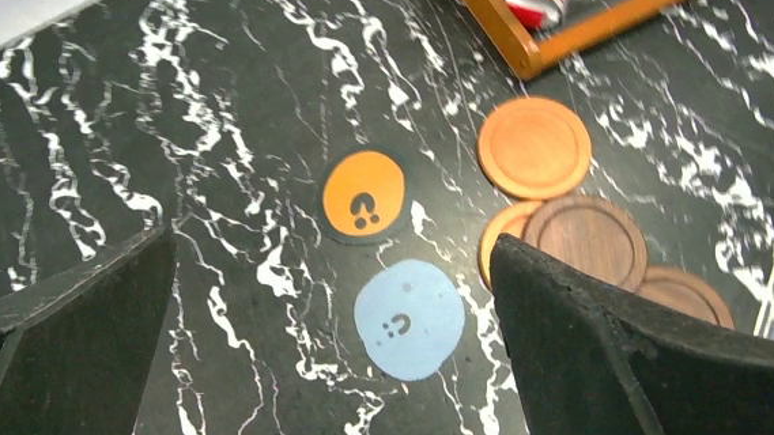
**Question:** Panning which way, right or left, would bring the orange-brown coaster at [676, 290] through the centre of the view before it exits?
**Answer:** right

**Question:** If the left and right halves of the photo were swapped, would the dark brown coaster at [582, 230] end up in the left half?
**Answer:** yes

